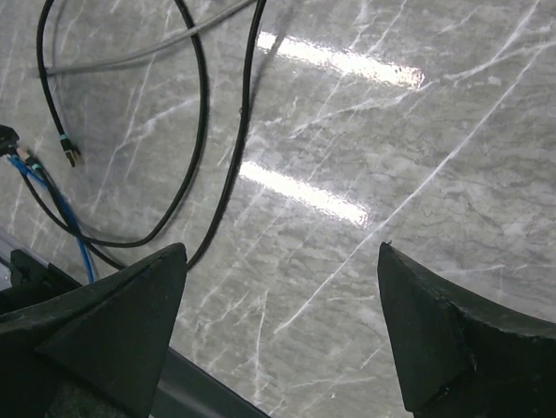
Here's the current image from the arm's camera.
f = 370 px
The estimated depth of point x=209, y=179 from the camera is 38.8 centimeters.
The real-world distance between point x=217, y=393 and point x=83, y=356 is approximately 41.0 centimeters.
Along the camera's viewing axis, point x=353, y=108 is 30.0 centimeters out.
Point x=478, y=382 and point x=353, y=108 are 26.3 centimeters apart.
Point x=36, y=298 appears at a camera distance of 53.0 centimeters.
From the look of it, point x=83, y=356 is 8.0 centimeters from the camera.
Along the camera's viewing axis, point x=477, y=400 is 6.7 centimeters out.
